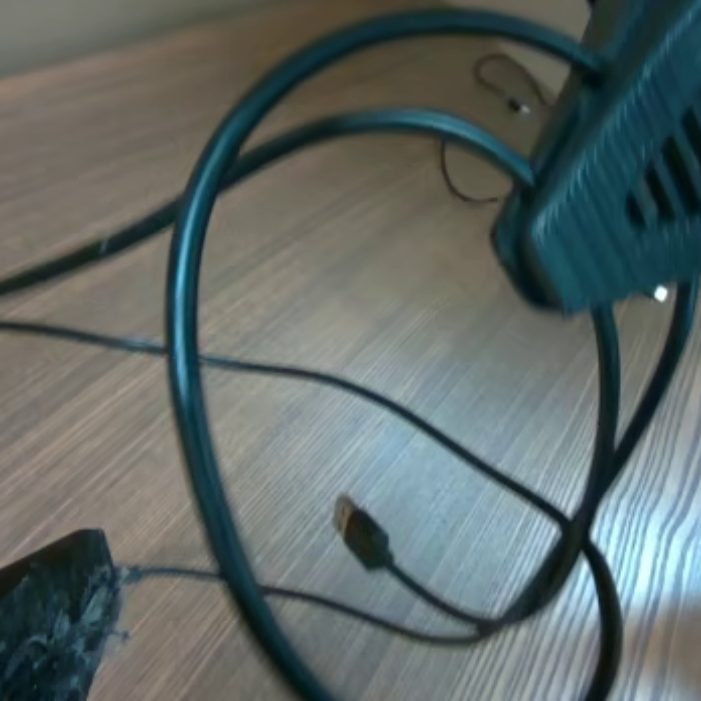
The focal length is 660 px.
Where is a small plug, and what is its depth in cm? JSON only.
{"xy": [363, 536], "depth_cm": 41.1}
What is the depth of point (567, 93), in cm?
10.1
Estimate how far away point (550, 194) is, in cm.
9.3
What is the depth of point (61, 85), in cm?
50.1
